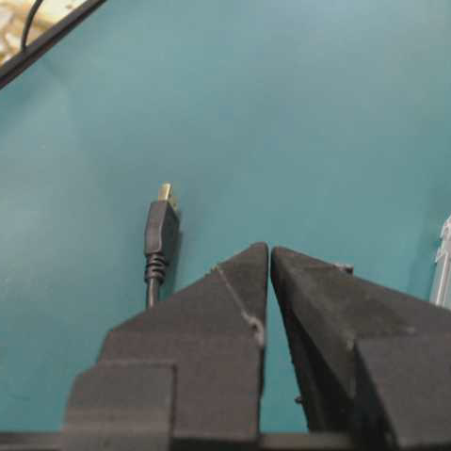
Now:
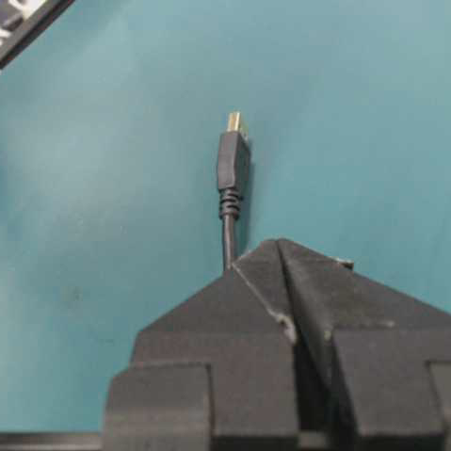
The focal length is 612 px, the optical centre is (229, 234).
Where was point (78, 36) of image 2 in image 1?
[19, 108]
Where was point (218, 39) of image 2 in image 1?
[154, 118]
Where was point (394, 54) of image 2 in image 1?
[316, 141]
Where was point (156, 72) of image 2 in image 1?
[93, 145]
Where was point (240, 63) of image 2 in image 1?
[173, 141]
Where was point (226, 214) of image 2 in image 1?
[151, 277]
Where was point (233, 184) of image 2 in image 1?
[159, 249]
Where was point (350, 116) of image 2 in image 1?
[274, 194]
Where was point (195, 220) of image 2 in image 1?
[120, 285]
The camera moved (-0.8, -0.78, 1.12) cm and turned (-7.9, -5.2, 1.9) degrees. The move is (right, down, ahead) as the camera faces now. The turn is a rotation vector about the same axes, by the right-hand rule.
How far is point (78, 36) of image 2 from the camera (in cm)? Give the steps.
Match in image 1: (19, 108)
Lens distortion: small
With the camera's turn undone = (19, 108) rotated by (7.9, 5.2, -1.9) degrees = (67, 28)
Parallax in x = 67 - 78 = -11 px
Pixels from centre = 67 - 229 = -162 px
Depth = (focal length * move right - pixels from centre * move ahead) / parallax = (612 * (-0.8) - (-162) * 1.12) / (-11) = (-489.6 - (-181.44)) / (-11) = -308.16 / (-11) = 28.0 cm
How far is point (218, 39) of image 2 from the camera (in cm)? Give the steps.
Match in image 1: (154, 118)
Lens distortion: small
With the camera's turn undone = (154, 118) rotated by (7.9, 5.2, -1.9) degrees = (203, 31)
Parallax in x = 203 - 218 = -15 px
Pixels from centre = 203 - 229 = -26 px
Depth = (focal length * move right - pixels from centre * move ahead) / parallax = (612 * (-0.8) - (-26) * 1.12) / (-15) = (-489.6 - (-29.12)) / (-15) = -460.48 / (-15) = 30.7 cm
